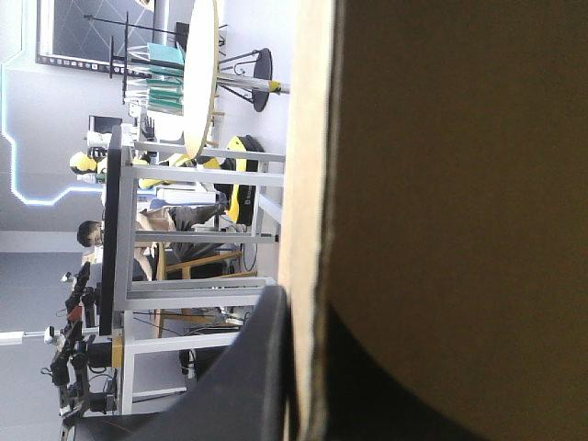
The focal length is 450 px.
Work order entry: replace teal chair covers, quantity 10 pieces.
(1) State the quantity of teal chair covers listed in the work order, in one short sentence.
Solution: The work order lists 10 pieces.
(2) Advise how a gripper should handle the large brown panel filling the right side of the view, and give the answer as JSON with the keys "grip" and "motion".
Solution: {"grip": "hold it firmly by its edge without crushing it", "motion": "move slowly and keep clear of nearby objects"}
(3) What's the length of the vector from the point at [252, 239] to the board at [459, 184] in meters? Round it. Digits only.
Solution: 2.5
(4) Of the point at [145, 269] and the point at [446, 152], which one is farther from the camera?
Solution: point at [145, 269]
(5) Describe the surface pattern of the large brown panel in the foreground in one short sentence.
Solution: It is a mostly plain, smooth brown with no bold pattern.
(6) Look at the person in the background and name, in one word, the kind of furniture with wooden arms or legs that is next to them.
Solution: Chair
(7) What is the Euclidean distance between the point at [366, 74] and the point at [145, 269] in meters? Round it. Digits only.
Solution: 3.1
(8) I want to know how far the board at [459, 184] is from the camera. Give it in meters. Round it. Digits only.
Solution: 0.1
